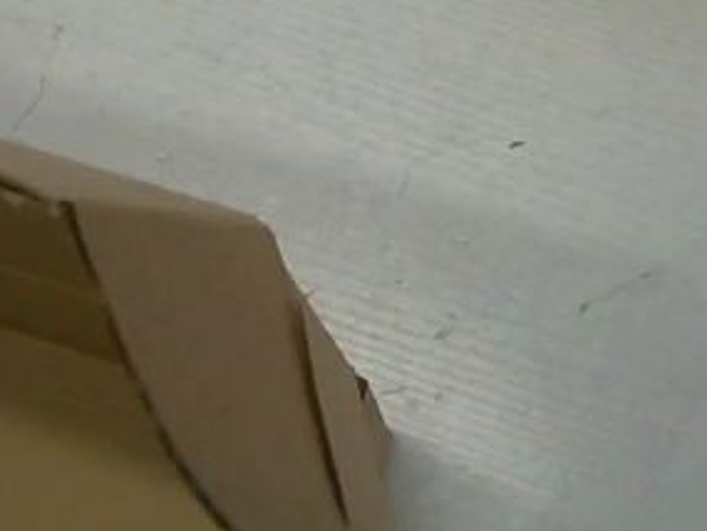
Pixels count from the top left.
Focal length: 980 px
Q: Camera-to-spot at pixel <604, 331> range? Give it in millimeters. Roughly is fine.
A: 243
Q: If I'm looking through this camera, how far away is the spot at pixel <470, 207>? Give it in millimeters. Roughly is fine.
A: 257
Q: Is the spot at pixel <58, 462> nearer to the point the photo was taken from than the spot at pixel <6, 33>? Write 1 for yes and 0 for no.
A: 1
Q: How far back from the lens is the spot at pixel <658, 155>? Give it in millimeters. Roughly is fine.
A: 253
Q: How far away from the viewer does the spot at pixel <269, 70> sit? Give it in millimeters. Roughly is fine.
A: 277
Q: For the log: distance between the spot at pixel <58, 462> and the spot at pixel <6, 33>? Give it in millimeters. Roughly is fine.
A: 132
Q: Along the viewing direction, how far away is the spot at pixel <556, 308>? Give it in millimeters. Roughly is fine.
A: 246
